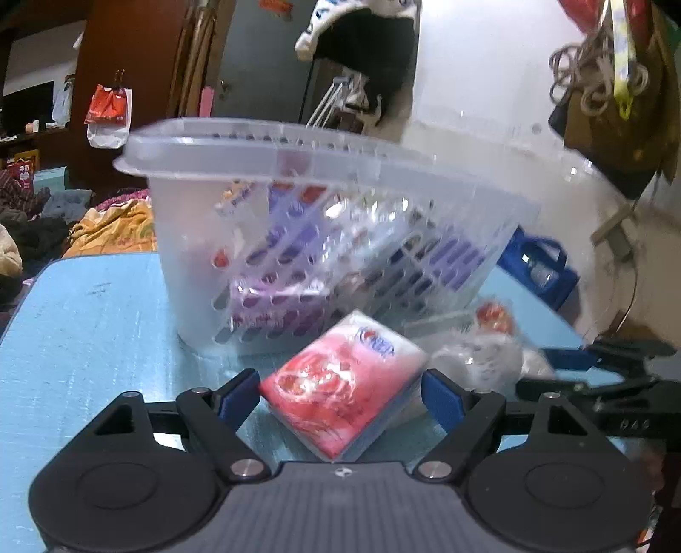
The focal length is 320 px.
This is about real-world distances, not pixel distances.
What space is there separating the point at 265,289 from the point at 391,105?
144.5 cm

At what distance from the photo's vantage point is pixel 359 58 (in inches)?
39.89

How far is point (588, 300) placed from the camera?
593 millimetres

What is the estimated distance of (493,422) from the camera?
78mm

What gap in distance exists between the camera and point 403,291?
0.215m

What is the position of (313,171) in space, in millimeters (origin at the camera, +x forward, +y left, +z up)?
(124, 11, 54)

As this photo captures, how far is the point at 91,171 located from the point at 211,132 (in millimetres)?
2307

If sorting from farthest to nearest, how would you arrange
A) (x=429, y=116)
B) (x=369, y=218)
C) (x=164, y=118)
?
1. (x=164, y=118)
2. (x=429, y=116)
3. (x=369, y=218)

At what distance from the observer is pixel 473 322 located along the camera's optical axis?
23.5cm

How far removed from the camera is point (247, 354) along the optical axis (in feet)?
0.640

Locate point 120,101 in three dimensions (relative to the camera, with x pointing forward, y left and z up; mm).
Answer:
(1417, 1475, 1345)

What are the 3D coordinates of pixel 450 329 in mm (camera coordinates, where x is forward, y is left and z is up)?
(217, -78, -20)

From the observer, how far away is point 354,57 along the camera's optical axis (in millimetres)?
1006

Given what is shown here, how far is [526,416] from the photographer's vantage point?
8.1cm

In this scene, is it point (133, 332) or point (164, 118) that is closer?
point (133, 332)

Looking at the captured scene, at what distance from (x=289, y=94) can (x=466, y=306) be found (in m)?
2.683

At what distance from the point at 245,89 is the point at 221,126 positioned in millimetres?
2463

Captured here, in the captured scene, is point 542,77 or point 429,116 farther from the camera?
point 429,116

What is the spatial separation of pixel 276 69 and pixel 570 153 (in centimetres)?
237.7

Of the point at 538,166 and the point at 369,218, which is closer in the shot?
the point at 369,218

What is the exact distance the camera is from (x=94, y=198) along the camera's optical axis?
101.3 cm

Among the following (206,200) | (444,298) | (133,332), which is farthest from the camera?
(444,298)

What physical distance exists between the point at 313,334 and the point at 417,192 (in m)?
0.111
